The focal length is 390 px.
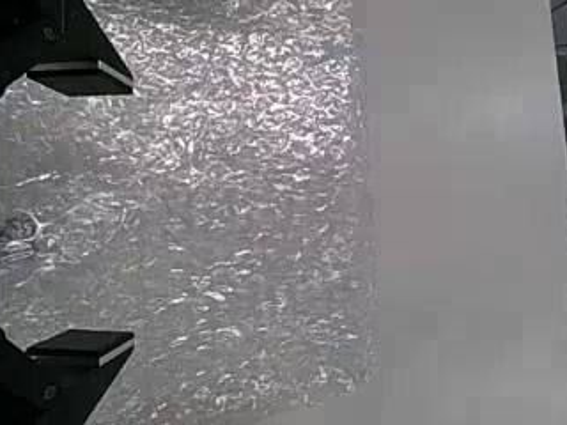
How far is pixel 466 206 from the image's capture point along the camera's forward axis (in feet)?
1.054

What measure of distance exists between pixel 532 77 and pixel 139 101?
357 millimetres

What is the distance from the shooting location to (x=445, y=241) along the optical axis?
0.312 meters

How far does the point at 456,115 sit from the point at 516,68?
0.095 meters

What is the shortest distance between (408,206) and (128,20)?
22.7cm

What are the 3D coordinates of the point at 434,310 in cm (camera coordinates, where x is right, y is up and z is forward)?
(12.4, -8.0, 30.5)

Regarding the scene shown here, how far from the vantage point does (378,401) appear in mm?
285

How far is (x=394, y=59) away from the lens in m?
0.300

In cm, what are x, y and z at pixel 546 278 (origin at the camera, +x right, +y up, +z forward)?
(25.3, -6.4, 35.1)

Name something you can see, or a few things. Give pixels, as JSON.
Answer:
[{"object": "bubble wrap", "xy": [220, 204]}]

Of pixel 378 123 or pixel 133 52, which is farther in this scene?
pixel 378 123

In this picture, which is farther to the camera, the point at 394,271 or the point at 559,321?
the point at 559,321

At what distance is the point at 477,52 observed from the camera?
0.331m

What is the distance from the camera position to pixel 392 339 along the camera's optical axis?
291 millimetres

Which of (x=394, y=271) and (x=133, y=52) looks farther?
(x=394, y=271)

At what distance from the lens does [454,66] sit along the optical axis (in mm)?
322

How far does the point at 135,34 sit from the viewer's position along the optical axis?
8.75 inches

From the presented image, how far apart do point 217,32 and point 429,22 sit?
0.188 metres
